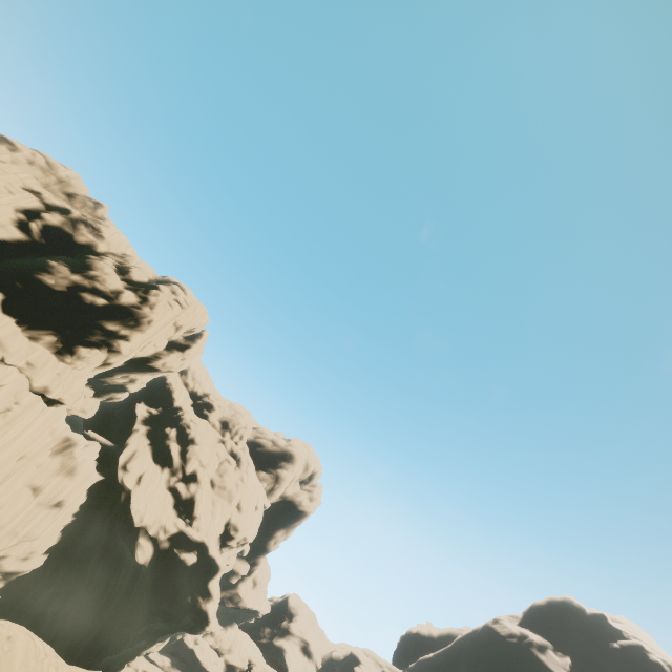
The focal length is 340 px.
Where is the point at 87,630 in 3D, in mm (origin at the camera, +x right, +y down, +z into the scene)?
(-24274, 28790, 32844)

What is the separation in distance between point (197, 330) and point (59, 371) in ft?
58.1

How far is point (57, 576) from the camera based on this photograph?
1261 inches

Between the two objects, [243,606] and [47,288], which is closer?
[47,288]

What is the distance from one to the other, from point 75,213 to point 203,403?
37026 millimetres

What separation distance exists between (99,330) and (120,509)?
20474 millimetres

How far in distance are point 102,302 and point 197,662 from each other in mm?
67466

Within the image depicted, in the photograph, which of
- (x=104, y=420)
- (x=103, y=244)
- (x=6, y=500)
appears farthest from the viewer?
(x=104, y=420)

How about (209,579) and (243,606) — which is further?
(243,606)

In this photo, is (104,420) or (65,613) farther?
(104,420)

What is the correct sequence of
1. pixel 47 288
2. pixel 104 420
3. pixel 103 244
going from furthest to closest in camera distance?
pixel 104 420 > pixel 103 244 > pixel 47 288

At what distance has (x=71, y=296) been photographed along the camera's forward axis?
110ft

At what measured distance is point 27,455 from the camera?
92.3 ft

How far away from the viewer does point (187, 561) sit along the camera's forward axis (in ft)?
124

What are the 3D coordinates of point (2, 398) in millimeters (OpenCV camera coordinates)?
(-25564, 4791, 25766)

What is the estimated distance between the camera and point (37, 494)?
30625mm

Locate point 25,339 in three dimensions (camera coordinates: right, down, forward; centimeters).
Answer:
(-2835, 34, 3070)

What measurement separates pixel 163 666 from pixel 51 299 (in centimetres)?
6544

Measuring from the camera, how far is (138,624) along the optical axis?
115 feet

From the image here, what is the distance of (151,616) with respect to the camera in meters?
35.9

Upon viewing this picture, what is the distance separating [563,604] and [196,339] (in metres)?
85.7

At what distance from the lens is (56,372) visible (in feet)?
104

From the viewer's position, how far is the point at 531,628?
202 ft
